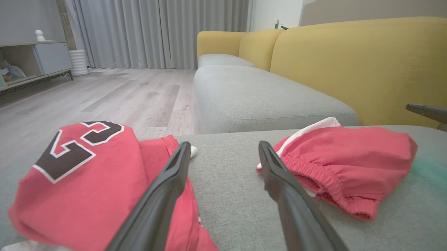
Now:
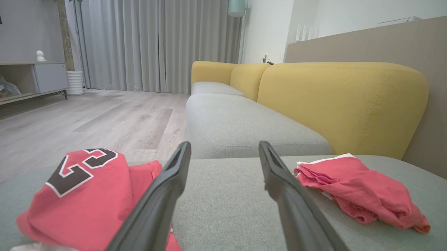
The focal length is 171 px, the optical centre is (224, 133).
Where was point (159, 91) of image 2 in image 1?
[164, 67]
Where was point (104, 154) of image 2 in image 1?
[108, 127]
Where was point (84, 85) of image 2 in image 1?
[88, 64]
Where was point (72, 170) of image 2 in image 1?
[67, 149]
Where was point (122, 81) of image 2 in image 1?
[125, 58]
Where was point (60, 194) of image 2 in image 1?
[54, 179]
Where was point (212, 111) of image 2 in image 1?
[224, 83]
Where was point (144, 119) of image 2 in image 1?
[151, 96]
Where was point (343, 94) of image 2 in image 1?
[377, 56]
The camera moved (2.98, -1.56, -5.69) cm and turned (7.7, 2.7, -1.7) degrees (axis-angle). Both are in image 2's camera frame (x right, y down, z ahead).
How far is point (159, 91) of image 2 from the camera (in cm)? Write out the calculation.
Match in image 1: (164, 67)
Lens distortion: small
Corrected for the turn = (164, 67) rotated by (-7.7, -2.7, 1.7) degrees = (159, 90)
Parallax in y = 90 - 91 = -1 px, too small to triangulate
Depth: about 344.5 cm
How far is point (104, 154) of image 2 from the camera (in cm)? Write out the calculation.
Match in image 1: (108, 127)
Lens distortion: small
Corrected for the turn = (108, 127) rotated by (-7.7, -2.7, 1.7) degrees = (95, 147)
Parallax in x = 95 - 104 = -9 px, too small to triangulate
Depth: about 24.7 cm
